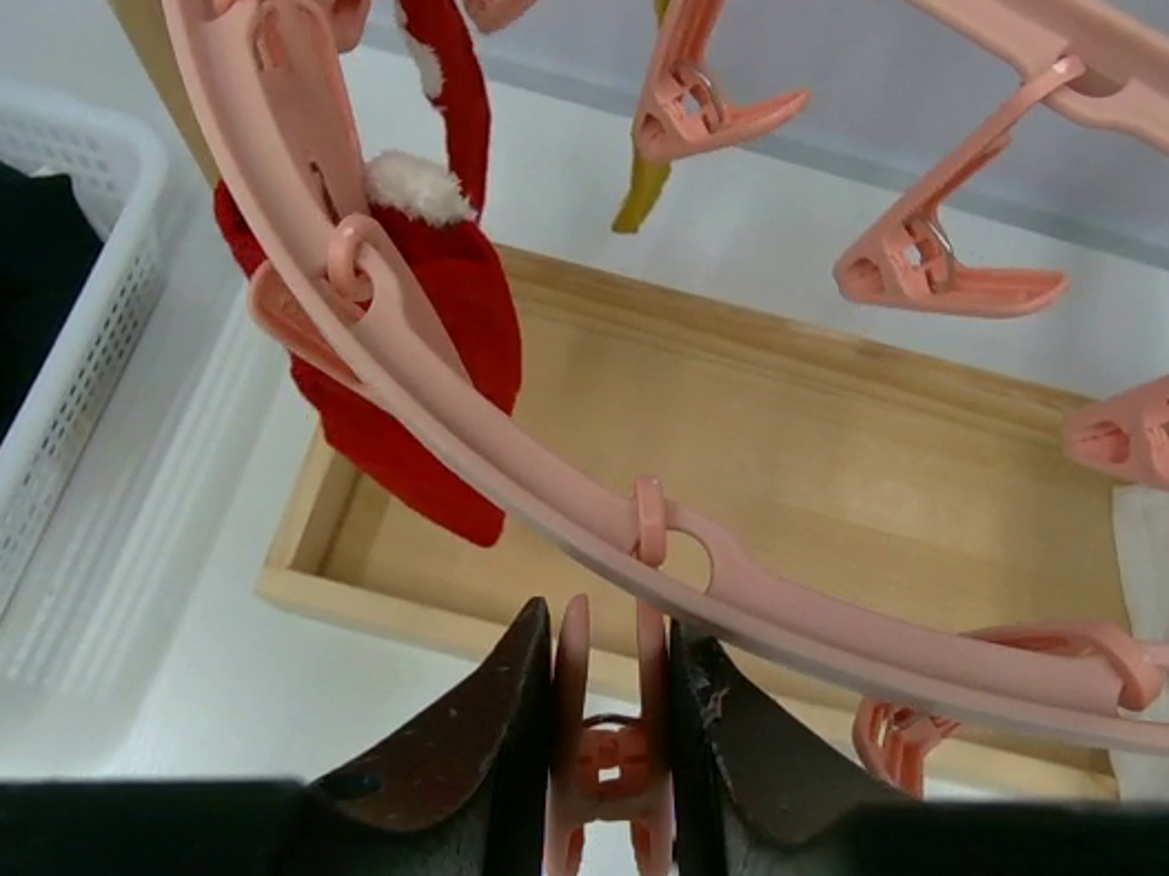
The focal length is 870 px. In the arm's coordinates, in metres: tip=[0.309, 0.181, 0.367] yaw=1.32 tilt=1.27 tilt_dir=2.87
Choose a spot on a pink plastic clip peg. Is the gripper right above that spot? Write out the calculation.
Pink plastic clip peg: pixel (604, 768)
Spot straight below the gripper: (614, 615)
Error right in the picture ≈ -0.002 m
Error up in the picture ≈ -0.027 m
Picture right, in the arm's axes = (cos(yaw), sin(yaw)) = (cos(1.32), sin(1.32)) = (0.248, 0.969)
Picture up, in the arm's axes = (-sin(yaw), cos(yaw)) = (-0.969, 0.248)
Move = error right * picture right + error up * picture up = -0.002 * (0.248, 0.969) + (-0.027) * (-0.969, 0.248) = (0.026, -0.009) m
Target = tip + move = (0.309, 0.181) + (0.026, -0.009) = (0.335, 0.172) m
Length of the move = sqrt(0.026^2 + (-0.009)^2) = 0.028 m
Lined up (within 0.02 m)? 0.028 >= 0.02, so no
